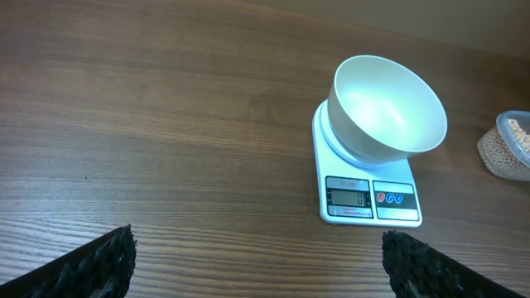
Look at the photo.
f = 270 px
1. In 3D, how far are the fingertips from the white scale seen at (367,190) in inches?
12.5 inches.
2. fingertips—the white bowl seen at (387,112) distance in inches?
15.7 inches.
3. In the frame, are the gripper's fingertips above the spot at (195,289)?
Yes.
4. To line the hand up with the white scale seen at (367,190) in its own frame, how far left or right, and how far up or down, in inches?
Right 5.6 inches, down 5.7 inches.
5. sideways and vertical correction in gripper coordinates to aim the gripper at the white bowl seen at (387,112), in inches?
Right 7.7 inches, down 2.5 inches.
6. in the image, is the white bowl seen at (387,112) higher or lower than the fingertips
Higher.
